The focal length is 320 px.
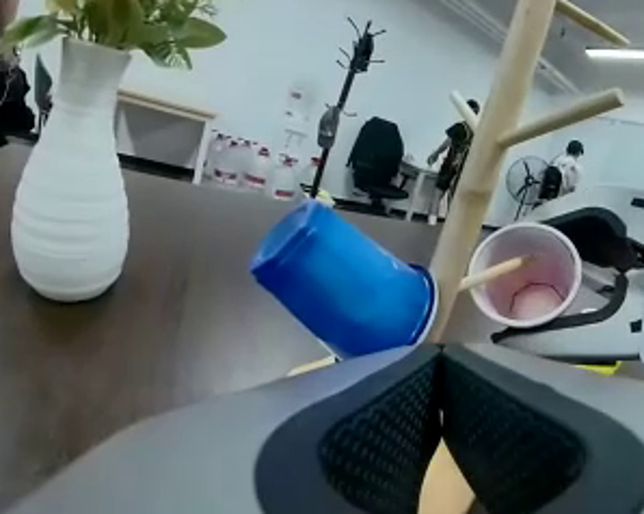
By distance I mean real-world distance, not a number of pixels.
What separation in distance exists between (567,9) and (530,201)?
489.1cm

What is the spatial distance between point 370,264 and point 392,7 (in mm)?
3754

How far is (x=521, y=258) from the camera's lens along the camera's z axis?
190mm

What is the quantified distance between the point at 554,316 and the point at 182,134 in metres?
3.37

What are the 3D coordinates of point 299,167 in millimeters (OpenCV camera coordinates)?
(-222, -782, 2893)

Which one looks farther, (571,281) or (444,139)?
(444,139)

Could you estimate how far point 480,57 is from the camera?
3.24 m

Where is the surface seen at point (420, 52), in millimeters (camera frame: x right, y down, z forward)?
(993, -2282, 3063)

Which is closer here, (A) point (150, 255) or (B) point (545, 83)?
(A) point (150, 255)

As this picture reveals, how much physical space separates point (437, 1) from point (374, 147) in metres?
1.94

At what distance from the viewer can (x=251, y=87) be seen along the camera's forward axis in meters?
2.87

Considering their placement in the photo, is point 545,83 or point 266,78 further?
point 545,83

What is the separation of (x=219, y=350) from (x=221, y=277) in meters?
0.12

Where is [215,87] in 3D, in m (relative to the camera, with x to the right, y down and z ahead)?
(-1.049, -1.469, 2.796)

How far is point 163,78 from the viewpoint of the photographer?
2.65 metres

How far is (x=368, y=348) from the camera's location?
15.3 centimetres

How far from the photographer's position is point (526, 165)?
3.95m

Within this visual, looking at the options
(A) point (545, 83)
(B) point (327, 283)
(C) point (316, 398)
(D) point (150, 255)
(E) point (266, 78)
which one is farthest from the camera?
(A) point (545, 83)

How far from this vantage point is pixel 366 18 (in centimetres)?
277.9

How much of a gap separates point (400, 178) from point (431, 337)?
11.604 ft

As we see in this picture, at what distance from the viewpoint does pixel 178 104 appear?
6.980ft

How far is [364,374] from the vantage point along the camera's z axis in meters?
0.09

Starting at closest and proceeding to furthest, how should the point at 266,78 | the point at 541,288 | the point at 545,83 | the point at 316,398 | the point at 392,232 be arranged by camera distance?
the point at 316,398
the point at 541,288
the point at 392,232
the point at 266,78
the point at 545,83
